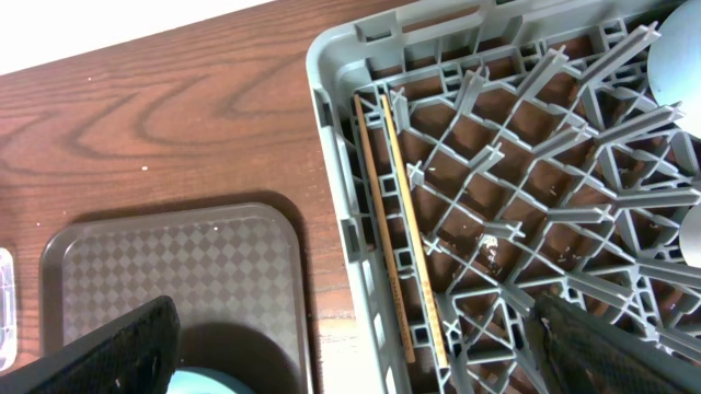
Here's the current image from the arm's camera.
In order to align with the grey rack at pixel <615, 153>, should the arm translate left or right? right
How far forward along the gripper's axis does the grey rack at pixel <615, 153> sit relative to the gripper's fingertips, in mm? 207 mm
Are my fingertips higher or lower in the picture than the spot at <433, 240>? lower
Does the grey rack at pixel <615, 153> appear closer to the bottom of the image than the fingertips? no
